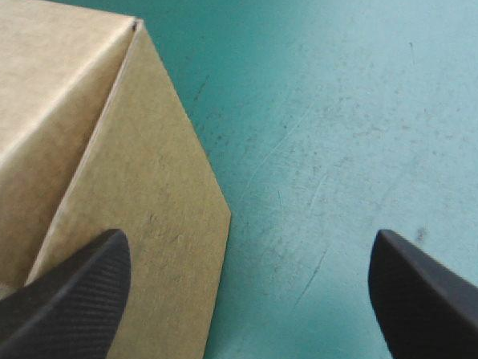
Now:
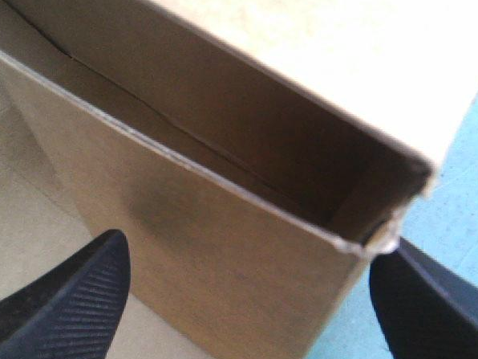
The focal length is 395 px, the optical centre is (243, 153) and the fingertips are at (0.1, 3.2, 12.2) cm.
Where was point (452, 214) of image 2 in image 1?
[299, 159]
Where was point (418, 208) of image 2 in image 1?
[270, 164]
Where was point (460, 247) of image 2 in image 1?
[310, 185]
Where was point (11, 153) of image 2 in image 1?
out of view
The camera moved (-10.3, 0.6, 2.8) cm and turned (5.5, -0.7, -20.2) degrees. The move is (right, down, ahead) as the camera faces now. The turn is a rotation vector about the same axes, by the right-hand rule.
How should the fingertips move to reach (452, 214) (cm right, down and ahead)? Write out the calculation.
In image 1: (299, 159)
Lens distortion: small
Corrected for the turn = (299, 159) rotated by (-5.5, 0.7, 20.2) degrees = (292, 216)
Disparity in x = 292 - 452 = -160 px
Pixels from centre = 292 - 243 = 49 px
Depth = (focal length * move right - pixels from centre * move ahead) / disparity = (395 * (-10.3) - 49 * 2.8) / (-160) = (-4068.5 - 137.2) / (-160) = -4205.7 / (-160) = 26.3 cm
Right of the camera = (x - centre x) * depth / focal length = (452 - 243) * 26.3 / 395 = 13.9 cm
Down from the camera = (y - centre y) * depth / focal length = (214 - 153) * 26.3 / 395 = 4.1 cm
From the fingertips = (right, down, depth) - fingertips = (13.9, 4.1, 26.3) - (0.1, 3.2, 12.2) = (13.8, 0.9, 14.1) cm
Between the fingers? no
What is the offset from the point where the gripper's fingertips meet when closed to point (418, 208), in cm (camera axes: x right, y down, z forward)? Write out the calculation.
In image 1: (270, 164)
Lens distortion: small
Corrected for the turn = (270, 164) rotated by (-5.5, 0.7, 20.2) degrees = (263, 211)
Disparity in x = 263 - 418 = -155 px
Pixels from centre = 263 - 243 = 20 px
Depth = (focal length * move right - pixels from centre * move ahead) / disparity = (395 * (-10.3) - 20 * 2.8) / (-155) = (-4068.5 - 56) / (-155) = -4124.5 / (-155) = 26.6 cm
Right of the camera = (x - centre x) * depth / focal length = (418 - 243) * 26.6 / 395 = 11.8 cm
Down from the camera = (y - centre y) * depth / focal length = (208 - 153) * 26.6 / 395 = 3.7 cm
From the fingertips = (right, down, depth) - fingertips = (11.8, 3.7, 26.6) - (0.1, 3.2, 12.2) = (11.7, 0.5, 14.4) cm
Between the fingers? no
